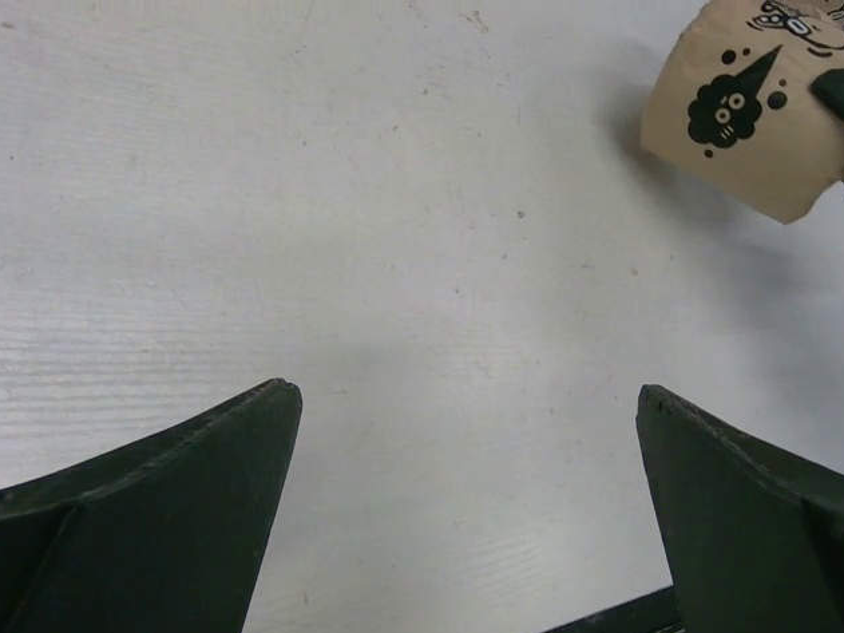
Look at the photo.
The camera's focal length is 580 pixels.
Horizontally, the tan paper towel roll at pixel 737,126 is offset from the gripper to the right.
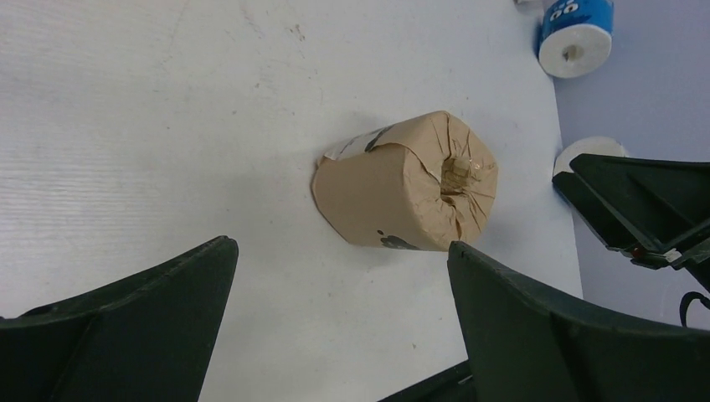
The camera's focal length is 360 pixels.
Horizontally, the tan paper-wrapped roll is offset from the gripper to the right.
